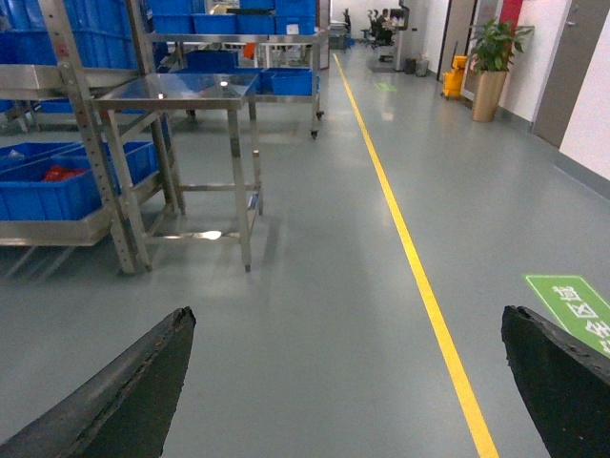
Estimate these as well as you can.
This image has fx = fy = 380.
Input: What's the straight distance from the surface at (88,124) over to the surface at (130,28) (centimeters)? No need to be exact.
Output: Approximately 71 cm.
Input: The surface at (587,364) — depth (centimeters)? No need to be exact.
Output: Approximately 8 cm.
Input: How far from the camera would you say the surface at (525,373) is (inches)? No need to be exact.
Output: Approximately 4 in.
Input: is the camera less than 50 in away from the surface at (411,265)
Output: No.
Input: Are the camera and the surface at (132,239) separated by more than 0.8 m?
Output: Yes.
